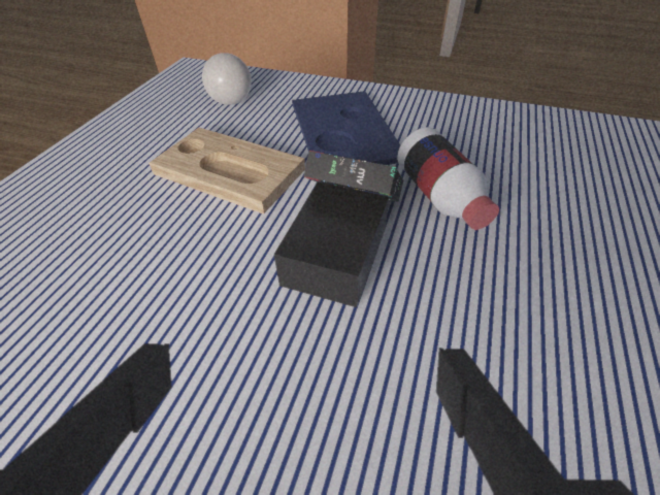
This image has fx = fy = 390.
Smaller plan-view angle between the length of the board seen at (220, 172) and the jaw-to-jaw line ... 27 deg
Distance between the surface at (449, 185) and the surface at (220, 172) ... 253 millimetres
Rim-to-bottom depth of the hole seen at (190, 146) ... 13 millimetres
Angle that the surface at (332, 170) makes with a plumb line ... 43 deg
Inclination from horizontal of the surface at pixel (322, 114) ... 0 deg
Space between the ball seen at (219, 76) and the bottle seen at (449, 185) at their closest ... 249 millimetres
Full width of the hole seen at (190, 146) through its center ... 31 millimetres
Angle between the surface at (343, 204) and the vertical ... 90 deg
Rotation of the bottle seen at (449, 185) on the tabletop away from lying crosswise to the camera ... 69 deg
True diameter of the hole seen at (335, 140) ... 48 millimetres
